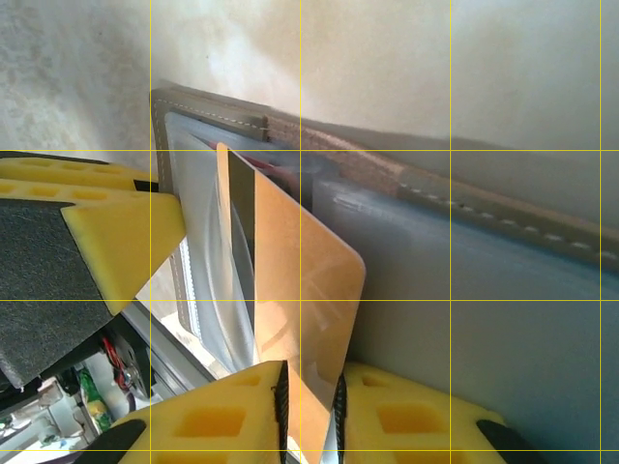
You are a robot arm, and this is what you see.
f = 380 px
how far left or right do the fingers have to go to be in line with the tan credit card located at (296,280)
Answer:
Left by 4mm.
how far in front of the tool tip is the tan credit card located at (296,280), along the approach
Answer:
9mm.
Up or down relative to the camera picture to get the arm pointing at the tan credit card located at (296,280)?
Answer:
Up.
